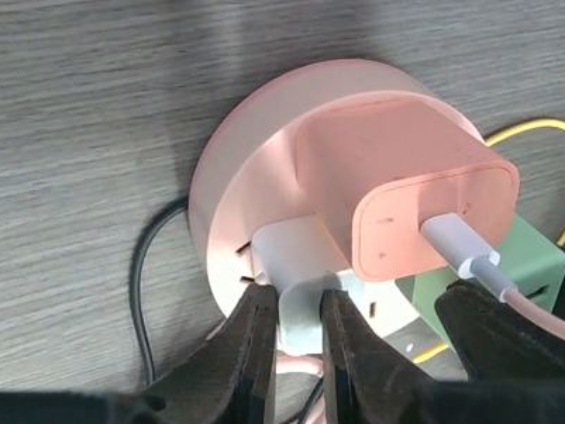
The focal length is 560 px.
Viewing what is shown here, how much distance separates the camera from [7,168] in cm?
16.1

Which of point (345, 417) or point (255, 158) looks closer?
point (345, 417)

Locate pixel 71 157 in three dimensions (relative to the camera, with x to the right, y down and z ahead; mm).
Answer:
(-62, -16, 166)

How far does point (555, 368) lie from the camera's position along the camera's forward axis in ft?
0.388

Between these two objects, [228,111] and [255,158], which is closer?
[255,158]

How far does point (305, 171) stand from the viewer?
0.148m

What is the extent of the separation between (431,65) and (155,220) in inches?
4.31

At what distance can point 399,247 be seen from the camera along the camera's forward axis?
125 mm

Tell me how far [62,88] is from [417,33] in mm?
112

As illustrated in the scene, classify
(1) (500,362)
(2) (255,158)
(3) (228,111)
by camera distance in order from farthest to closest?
(3) (228,111)
(2) (255,158)
(1) (500,362)

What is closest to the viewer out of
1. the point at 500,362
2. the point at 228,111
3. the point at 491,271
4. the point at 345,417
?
the point at 345,417

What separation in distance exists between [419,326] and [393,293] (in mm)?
102

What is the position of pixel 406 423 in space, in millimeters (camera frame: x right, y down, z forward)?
(9, 15, 40)

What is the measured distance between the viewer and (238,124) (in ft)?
0.538

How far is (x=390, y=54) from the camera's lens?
0.607ft

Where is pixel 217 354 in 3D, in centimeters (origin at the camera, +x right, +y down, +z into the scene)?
(-1.1, 2.4, 9.4)

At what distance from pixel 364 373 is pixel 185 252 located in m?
0.125

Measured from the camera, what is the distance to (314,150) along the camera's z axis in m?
0.141

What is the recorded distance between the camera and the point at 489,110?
21.4cm

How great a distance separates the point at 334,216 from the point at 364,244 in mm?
12

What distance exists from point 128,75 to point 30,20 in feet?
0.090

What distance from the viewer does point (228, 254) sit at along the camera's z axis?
16.5cm

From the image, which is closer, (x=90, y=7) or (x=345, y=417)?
(x=345, y=417)
